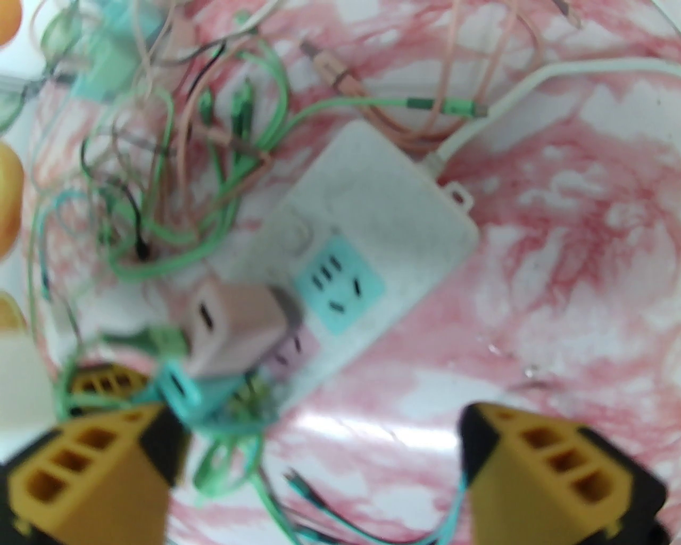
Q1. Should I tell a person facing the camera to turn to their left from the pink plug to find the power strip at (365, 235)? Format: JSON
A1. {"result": "yes"}

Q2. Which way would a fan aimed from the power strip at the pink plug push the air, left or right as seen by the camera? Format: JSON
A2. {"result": "left"}

